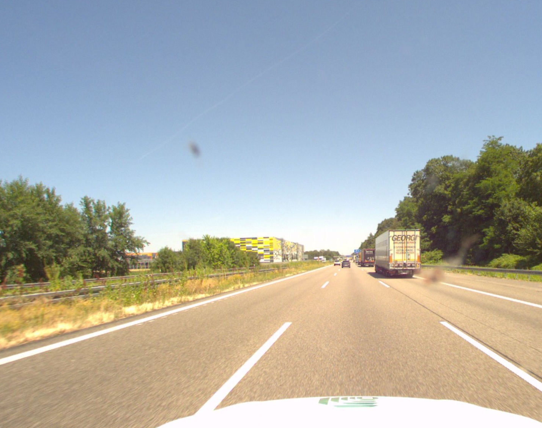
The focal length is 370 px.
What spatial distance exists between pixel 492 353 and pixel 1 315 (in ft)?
31.5

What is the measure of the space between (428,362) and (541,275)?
26294 mm

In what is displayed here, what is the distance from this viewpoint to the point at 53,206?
153ft

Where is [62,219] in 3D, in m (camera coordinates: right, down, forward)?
(-22.56, 1.03, 47.25)

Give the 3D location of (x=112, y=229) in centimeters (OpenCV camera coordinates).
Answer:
(-2064, 248, 5586)

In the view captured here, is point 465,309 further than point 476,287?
No

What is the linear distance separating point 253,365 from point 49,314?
21.7ft

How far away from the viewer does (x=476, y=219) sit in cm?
7019

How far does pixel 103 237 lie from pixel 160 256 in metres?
22.4

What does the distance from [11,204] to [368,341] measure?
44240mm

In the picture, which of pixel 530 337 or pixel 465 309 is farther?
pixel 465 309

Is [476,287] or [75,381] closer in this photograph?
[75,381]

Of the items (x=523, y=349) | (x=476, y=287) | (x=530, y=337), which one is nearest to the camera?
(x=523, y=349)

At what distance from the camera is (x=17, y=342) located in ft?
26.3

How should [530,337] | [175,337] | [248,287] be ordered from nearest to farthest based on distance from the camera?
[530,337], [175,337], [248,287]

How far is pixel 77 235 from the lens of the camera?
2042 inches

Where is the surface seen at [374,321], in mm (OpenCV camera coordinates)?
(2526, 2546, 8325)

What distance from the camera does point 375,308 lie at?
10.6 meters

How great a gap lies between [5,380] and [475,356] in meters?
6.42

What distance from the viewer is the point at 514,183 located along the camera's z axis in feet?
233

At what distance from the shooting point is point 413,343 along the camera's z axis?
5.95 meters

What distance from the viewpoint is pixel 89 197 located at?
54421 millimetres

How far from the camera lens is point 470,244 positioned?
6587cm
